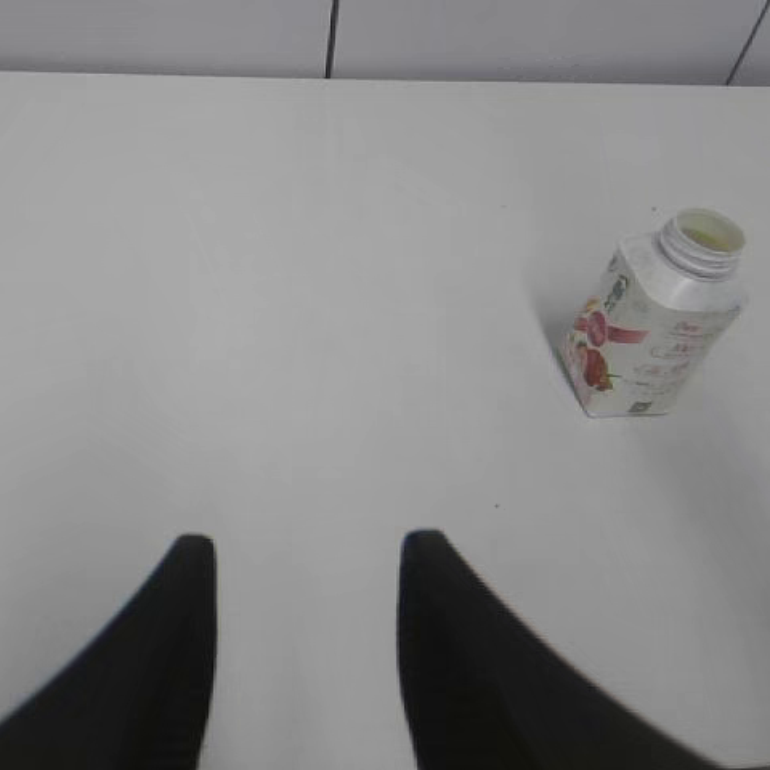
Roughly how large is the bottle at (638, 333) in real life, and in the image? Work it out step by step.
Actual size ≈ 13.1 cm
Endpoints: (584, 409), (723, 217)
Size in pixels = √((723 − 584)² + (409 − 217)²) = 237 px
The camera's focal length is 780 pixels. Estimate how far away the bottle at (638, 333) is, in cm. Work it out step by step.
Depth = focal length × actual size ÷ size in pixels = 780 × 13.1 ÷ 237 = 43.1 cm
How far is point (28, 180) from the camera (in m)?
0.601
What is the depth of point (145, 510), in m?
0.411
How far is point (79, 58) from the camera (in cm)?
71.8
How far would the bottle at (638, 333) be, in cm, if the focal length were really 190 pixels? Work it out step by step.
Depth = focal length × actual size ÷ size in pixels = 190 × 13.1 ÷ 237 = 10.5 cm
